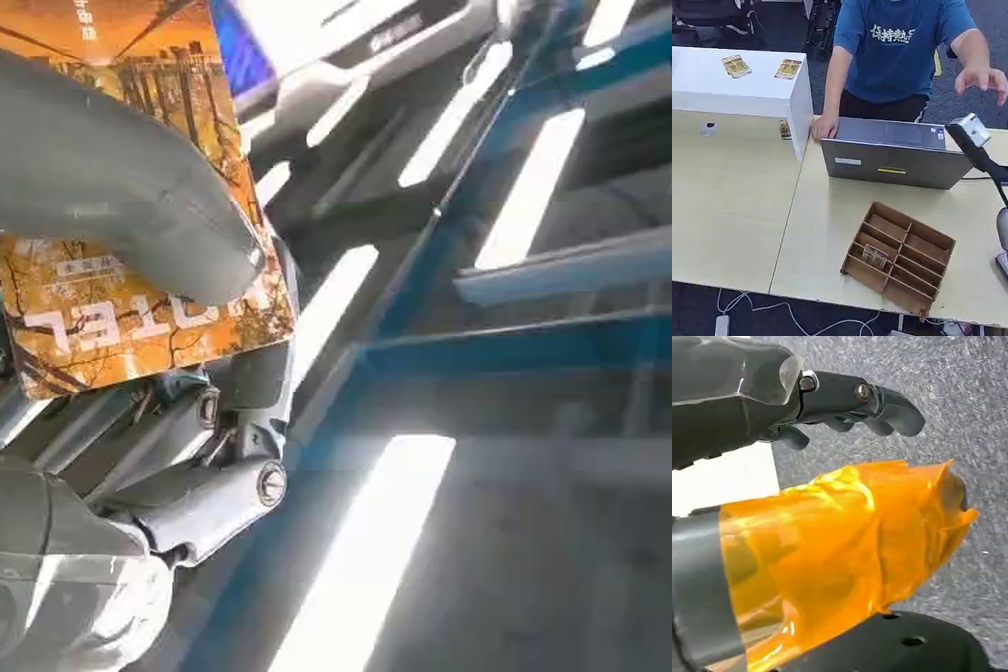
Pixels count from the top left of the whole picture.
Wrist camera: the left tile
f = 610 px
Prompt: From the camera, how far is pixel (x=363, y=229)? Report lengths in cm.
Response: about 407.3 cm

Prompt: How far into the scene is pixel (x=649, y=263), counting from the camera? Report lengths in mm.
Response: about 2277 mm

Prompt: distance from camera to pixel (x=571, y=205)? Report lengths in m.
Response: about 3.143 m

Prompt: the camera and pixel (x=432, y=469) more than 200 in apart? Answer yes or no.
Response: no

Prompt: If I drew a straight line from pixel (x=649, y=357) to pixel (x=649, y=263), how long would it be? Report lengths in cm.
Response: about 37.6 cm

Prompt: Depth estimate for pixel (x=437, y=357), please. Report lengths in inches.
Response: about 96.7 in

